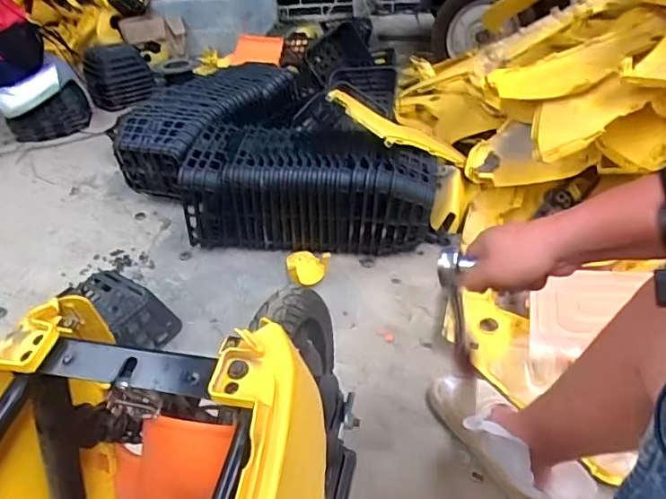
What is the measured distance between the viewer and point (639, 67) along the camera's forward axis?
3.766 ft

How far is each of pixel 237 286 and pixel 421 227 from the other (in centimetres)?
49.9

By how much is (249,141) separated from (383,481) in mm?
896

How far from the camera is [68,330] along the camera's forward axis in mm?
425

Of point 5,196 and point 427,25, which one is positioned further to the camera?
point 427,25

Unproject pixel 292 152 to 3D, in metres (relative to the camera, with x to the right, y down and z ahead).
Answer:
(-0.107, -0.254, 1.320)

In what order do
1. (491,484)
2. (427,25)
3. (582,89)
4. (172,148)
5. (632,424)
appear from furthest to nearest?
(427,25)
(172,148)
(582,89)
(491,484)
(632,424)

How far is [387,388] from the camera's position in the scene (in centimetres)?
103.0

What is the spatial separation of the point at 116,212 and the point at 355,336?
957 millimetres

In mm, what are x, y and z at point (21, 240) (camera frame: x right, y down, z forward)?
(-946, -29, 1533)

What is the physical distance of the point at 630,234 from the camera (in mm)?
441

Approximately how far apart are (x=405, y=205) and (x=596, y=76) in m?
0.647

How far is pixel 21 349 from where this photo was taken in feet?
1.339

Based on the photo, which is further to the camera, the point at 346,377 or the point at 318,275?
the point at 318,275

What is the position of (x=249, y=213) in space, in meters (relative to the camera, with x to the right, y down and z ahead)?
(-0.222, -0.096, 1.335)

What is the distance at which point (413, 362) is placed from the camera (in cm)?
107.4

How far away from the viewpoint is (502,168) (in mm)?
1353

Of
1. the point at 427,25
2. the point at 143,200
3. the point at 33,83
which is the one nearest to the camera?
the point at 143,200

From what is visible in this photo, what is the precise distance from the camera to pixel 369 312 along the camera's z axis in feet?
3.935

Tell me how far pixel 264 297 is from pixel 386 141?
50.3cm

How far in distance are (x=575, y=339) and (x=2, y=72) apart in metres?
2.144

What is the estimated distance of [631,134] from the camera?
1.132m

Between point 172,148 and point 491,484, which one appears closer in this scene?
point 491,484
